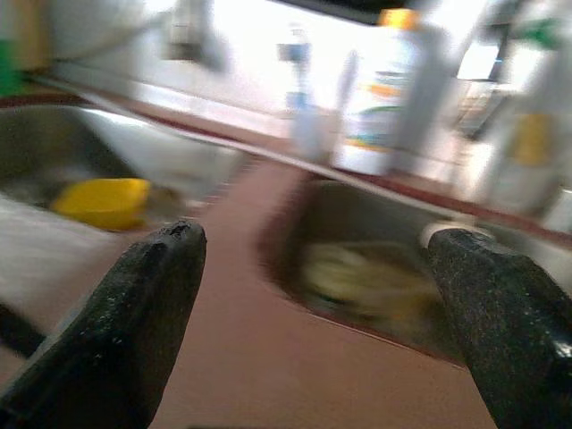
In this photo, of pixel (x=517, y=116) and pixel (x=110, y=140), the more distant one is pixel (x=110, y=140).
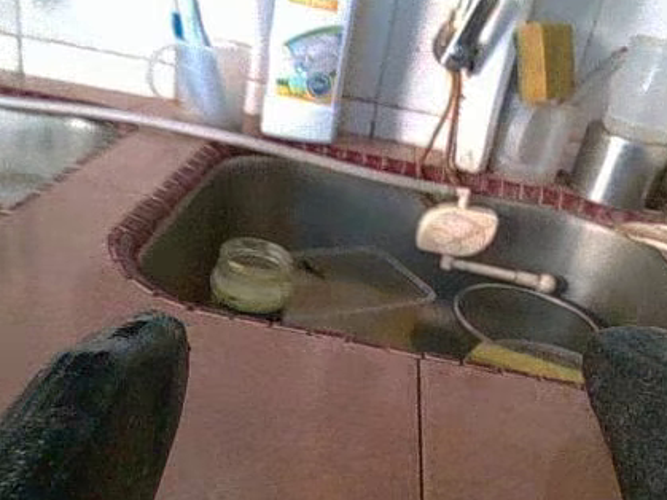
In this photo, of pixel (x=421, y=206) and pixel (x=370, y=349), the more distant one is pixel (x=421, y=206).
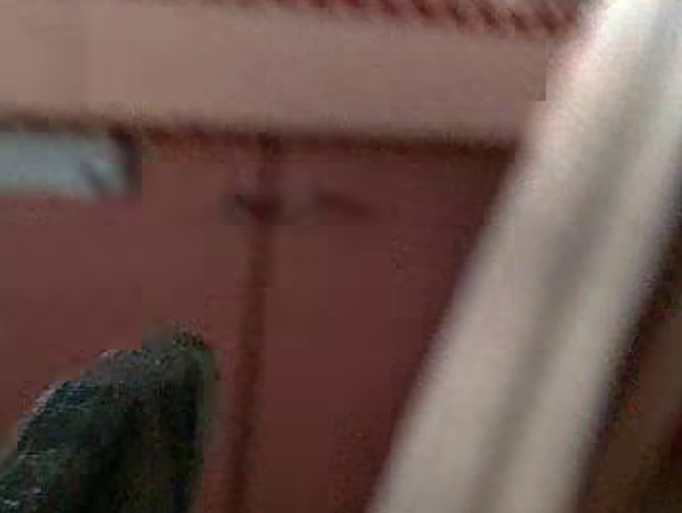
In this photo, of pixel (x=508, y=341) and pixel (x=337, y=4), the more distant one is pixel (x=508, y=341).
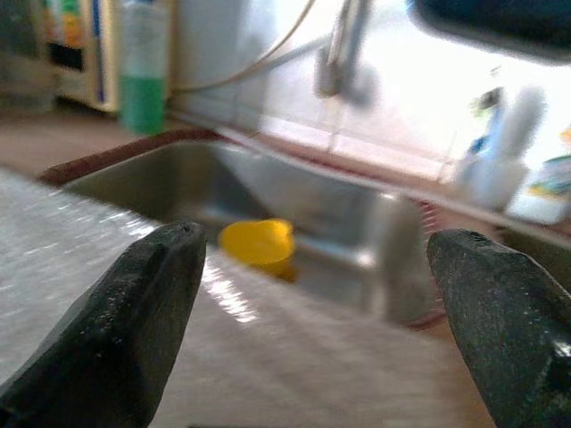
In this photo, of pixel (x=311, y=67) and pixel (x=338, y=331), the more distant one is pixel (x=311, y=67).
